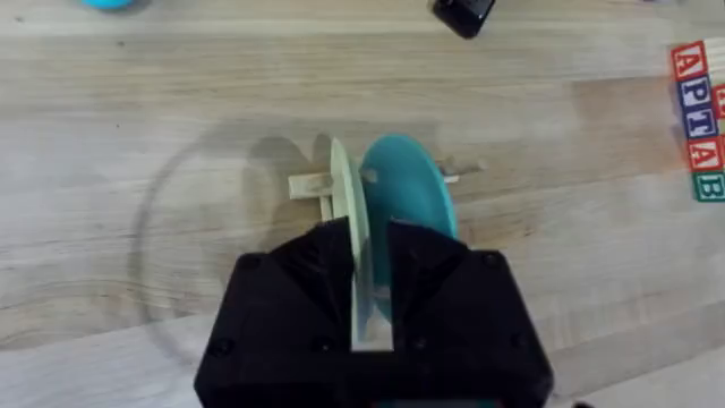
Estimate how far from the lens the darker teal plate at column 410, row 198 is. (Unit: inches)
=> approx. 9.0in
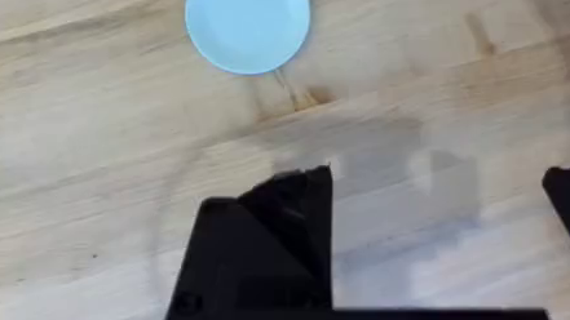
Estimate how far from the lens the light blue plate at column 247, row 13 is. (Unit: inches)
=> approx. 17.4in
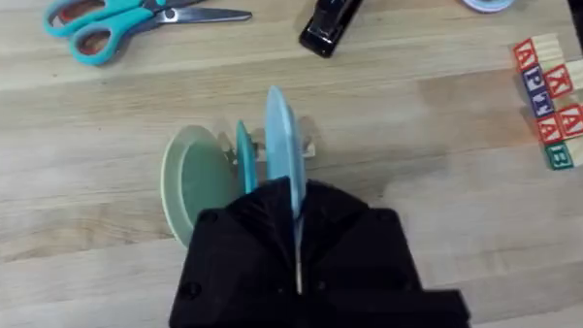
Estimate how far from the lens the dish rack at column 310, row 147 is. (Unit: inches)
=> approx. 14.8in
